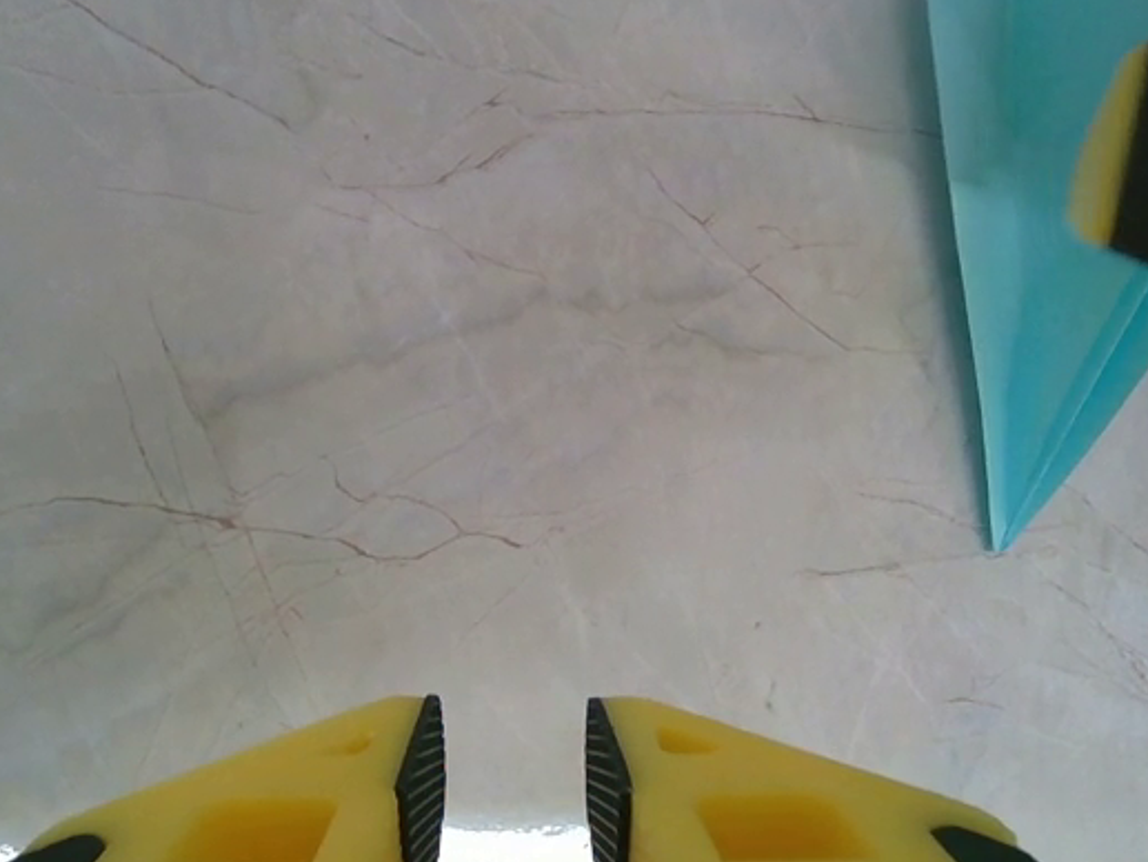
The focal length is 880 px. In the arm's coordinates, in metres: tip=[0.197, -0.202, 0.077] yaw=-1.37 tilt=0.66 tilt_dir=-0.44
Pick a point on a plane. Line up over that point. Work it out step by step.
Plane: pixel (1031, 209)
Going straight down, the gripper lands at: (359, 638)
Offset right in the picture: about 0.159 m
Offset up in the picture: about 0.089 m
Picture right, in the arm's axes = (cos(yaw), sin(yaw)) = (cos(-1.37), sin(-1.37)) = (0.199, -0.980)
Picture up, in the arm's axes = (-sin(yaw), cos(yaw)) = (0.980, 0.199)
Move = offset right * picture right + offset up * picture up = 0.159 * (0.199, -0.980) + 0.089 * (0.980, 0.199) = (0.119, -0.138) m
New position = tip + move = (0.197, -0.202) + (0.119, -0.138) = (0.316, -0.340) m
Length of the move = sqrt(0.119^2 + (-0.138)^2) = 0.182 m
Already lined up (within 0.02 m)? 0.182 >= 0.02, so no
